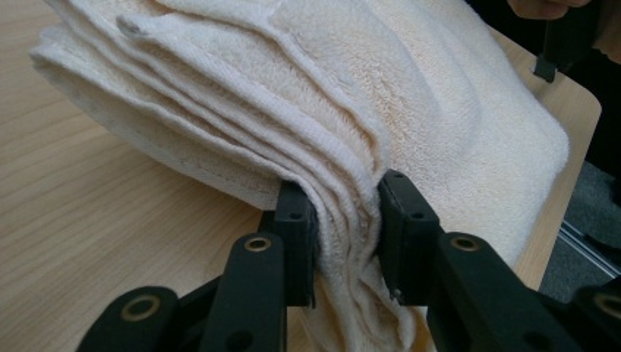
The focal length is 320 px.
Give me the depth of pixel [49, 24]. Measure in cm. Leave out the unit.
20.0
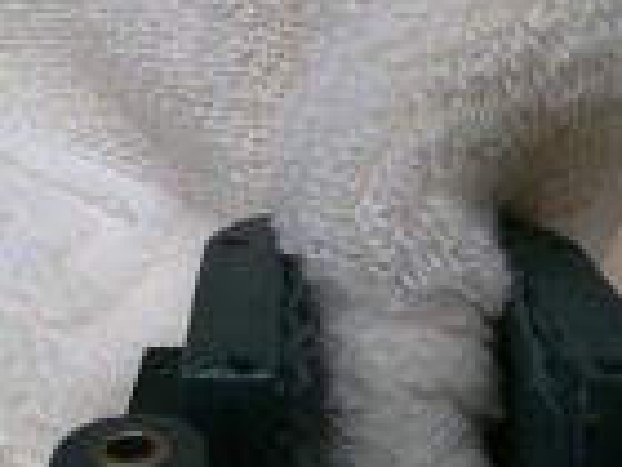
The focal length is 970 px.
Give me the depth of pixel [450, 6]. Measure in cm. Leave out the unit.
9.1
